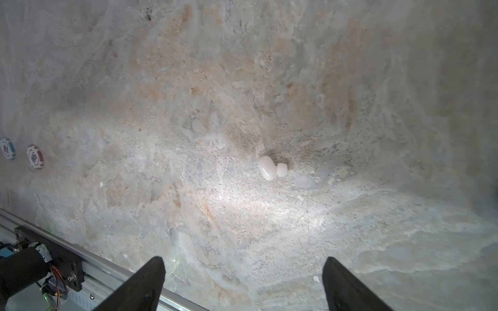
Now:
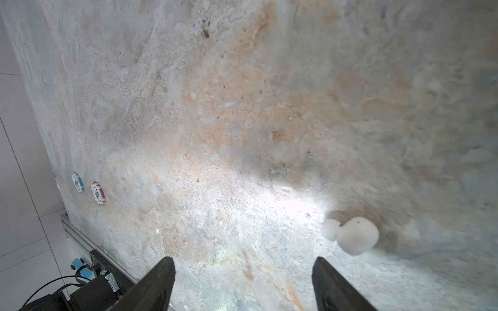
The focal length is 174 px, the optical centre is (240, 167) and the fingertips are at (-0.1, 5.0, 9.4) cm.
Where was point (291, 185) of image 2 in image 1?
[203, 125]
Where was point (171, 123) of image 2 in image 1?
[119, 83]
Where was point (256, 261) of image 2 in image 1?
[183, 189]
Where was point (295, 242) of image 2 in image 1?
[206, 166]
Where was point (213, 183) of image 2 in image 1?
[152, 130]
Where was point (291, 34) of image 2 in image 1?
[200, 27]
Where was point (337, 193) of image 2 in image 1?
[227, 127]
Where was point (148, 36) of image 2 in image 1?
[103, 11]
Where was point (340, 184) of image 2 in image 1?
[228, 121]
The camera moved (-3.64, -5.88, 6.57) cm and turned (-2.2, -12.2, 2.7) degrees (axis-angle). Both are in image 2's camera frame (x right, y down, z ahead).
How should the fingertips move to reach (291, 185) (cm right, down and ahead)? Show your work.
In image 1: (203, 125)
Lens distortion: small
Corrected for the turn = (203, 125) rotated by (2.2, 12.2, -2.7) degrees = (238, 120)
Parallax in y = 120 − 185 = -65 px
Pixels from centre = 120 − 167 = -47 px
Depth = (focal length × move down − pixels from centre × move ahead) ÷ parallax = (174 × (-5.88) − (-47) × 6.57) ÷ (-65) = (-1023.12 − (-308.79)) ÷ (-65) = -714.33 ÷ (-65) = 11.0 cm
Right of the camera = (x − centre x) × depth ÷ focal length = (291 − 240) × 11.0 ÷ 174 = 3.2 cm
Down from the camera = (y − centre y) × depth ÷ focal length = (185 − 167) × 11.0 ÷ 174 = 1.1 cm
Offset = (right, down, depth) − fingertips = (3.2, 1.1, 11.0) − (-0.1, 5.0, 9.4) = (3.3, -3.9, 1.6) cm
Between the fingers? no
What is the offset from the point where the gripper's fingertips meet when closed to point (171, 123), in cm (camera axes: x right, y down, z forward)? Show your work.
In image 1: (119, 83)
Lens distortion: small, but non-square pixels can throw off triangulation
Depth by eye ≈ 16.5 cm
Right of the camera ≈ -6.5 cm
Down from the camera ≈ -3.9 cm
Offset = (right, down, depth) − fingertips = (-6.5, -3.9, 16.5) − (-0.1, 5.0, 9.4) = (-6.4, -8.9, 7.1) cm
Between the fingers? no
